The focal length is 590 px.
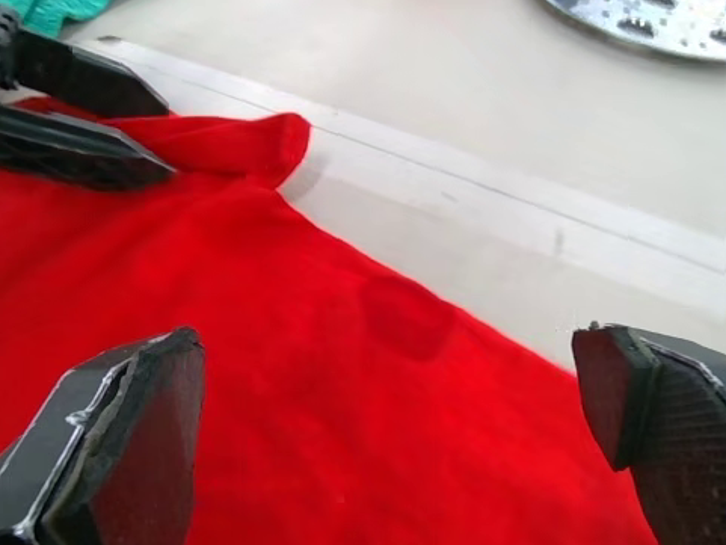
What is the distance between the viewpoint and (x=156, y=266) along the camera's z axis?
0.22 m

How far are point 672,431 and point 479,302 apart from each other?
0.14m

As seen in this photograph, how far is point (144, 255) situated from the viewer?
21.9 cm

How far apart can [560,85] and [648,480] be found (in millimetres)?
301

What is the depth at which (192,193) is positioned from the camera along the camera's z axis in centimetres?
25.0

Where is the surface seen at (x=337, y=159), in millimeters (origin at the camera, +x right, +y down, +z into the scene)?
(-12, -52, 270)

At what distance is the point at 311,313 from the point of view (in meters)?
0.21

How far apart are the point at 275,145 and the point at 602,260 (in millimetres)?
148

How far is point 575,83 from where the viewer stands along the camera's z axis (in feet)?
1.13

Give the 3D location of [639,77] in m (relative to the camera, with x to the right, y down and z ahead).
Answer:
(0.164, -0.116, 0.357)

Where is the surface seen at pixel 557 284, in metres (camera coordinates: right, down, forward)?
(0.075, 0.005, 0.230)

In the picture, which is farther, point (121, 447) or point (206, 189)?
point (206, 189)

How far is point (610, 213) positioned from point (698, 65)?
0.18m

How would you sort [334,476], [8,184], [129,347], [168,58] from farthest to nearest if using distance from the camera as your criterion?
[168,58]
[8,184]
[334,476]
[129,347]

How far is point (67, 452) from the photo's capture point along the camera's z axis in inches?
2.37

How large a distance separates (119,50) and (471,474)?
0.942 ft

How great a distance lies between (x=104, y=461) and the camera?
0.06 meters

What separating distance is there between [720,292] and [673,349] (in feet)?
0.61

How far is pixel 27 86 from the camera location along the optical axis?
0.860ft

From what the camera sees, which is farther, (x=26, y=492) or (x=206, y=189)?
(x=206, y=189)

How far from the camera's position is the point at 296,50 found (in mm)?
341

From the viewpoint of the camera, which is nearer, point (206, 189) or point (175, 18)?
point (206, 189)

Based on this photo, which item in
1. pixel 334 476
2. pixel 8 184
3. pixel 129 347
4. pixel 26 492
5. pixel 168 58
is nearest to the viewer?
pixel 26 492
